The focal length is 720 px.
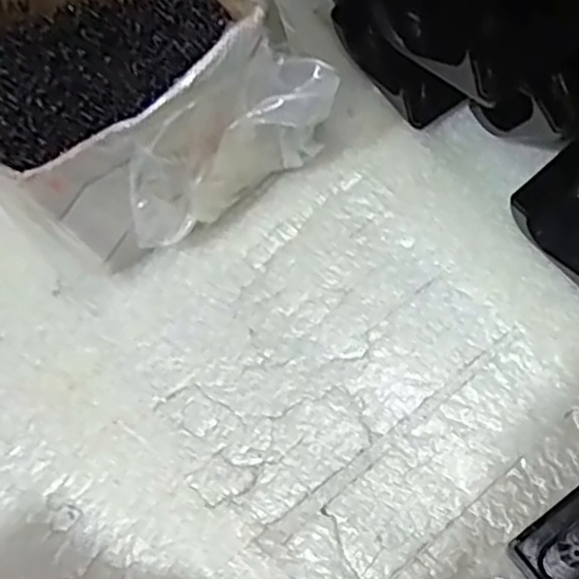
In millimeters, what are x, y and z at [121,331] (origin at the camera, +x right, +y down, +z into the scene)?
(-73, 21, 351)

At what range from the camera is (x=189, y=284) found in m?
0.355

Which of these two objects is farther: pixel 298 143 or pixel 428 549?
pixel 298 143

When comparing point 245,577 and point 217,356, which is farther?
point 217,356

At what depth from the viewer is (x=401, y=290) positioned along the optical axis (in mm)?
333

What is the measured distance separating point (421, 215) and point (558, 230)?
0.065m

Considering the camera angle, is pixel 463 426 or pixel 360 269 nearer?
pixel 463 426

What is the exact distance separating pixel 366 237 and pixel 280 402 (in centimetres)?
8.8

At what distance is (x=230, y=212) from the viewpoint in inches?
14.31

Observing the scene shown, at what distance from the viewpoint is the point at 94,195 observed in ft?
1.046

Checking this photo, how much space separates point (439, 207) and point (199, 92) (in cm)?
11.6

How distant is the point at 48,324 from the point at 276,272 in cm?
10.5

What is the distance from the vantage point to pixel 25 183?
11.81 inches

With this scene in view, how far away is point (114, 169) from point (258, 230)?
0.239 feet

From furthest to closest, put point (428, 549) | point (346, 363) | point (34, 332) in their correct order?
1. point (34, 332)
2. point (346, 363)
3. point (428, 549)

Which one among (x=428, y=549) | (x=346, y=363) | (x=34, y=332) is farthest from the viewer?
(x=34, y=332)

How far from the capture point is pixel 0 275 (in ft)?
1.218

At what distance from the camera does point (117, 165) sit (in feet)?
1.023

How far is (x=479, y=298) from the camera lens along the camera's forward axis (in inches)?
12.80

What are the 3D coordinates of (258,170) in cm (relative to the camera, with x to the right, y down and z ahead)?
(-1.1, -5.3, 35.6)

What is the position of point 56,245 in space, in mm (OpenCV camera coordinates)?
(-93, -15, 336)

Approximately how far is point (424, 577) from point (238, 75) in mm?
215

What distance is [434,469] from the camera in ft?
0.972
